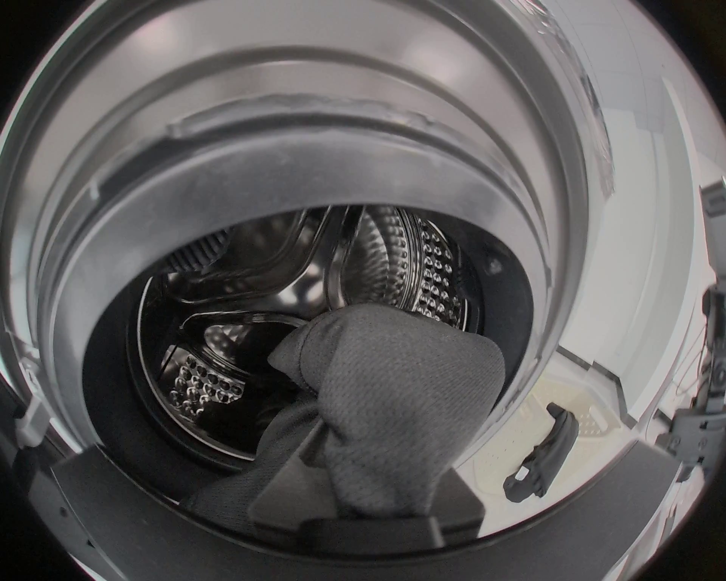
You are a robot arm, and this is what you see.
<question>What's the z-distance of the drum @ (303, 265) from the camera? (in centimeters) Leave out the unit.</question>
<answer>30.7</answer>
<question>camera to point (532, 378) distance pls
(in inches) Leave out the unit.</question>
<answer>6.8</answer>
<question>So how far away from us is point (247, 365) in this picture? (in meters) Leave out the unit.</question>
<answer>0.352</answer>
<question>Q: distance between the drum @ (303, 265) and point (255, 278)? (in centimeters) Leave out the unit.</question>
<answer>8.0</answer>
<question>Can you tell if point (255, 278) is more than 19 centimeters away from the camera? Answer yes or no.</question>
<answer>Yes</answer>
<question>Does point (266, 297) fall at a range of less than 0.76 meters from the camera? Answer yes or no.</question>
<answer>Yes</answer>
